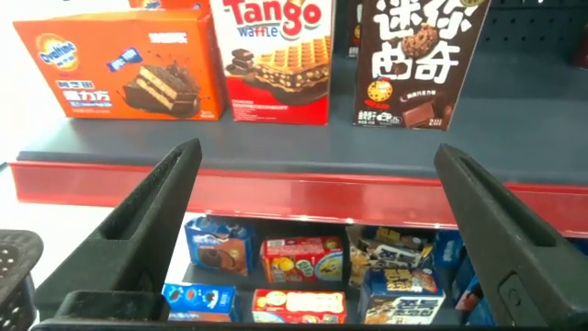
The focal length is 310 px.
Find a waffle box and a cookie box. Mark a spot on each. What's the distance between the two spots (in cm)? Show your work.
Waffle box: pixel (278, 60), depth ~ 26.6 cm
Cookie box: pixel (418, 60), depth ~ 25.5 cm
Gap in the image plane ~ 11.7 cm
Depth gap = 26.6 - 25.5 = 1.1 cm
Total distance = sqrt(gap in the image plane**2 + depth gap**2) = sqrt(11.7**2 + 1.1**2) = 11.8 cm
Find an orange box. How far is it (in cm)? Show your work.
Pixel: (124, 63)
Edges: (38, 67), (214, 64)
Size in the image = sqrt((214 - 38)**2 + (67 - 64)**2) = 176 px
Physical size ~ 17.0 cm
Depth = focal length * physical size / size in the image = 310 * 17.0 / 176 = 29.9 cm
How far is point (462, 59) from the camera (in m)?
0.252
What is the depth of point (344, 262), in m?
0.603
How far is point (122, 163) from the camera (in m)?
0.282
